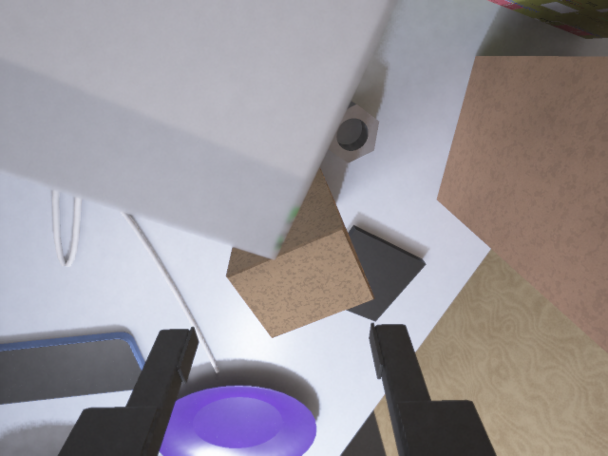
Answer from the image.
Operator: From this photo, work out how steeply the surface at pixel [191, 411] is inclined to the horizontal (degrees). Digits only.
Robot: 22
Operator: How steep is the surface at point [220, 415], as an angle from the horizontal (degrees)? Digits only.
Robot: 0
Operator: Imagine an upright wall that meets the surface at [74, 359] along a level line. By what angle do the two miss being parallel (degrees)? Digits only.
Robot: 90
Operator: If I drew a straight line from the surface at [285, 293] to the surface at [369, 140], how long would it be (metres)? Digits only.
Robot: 0.12
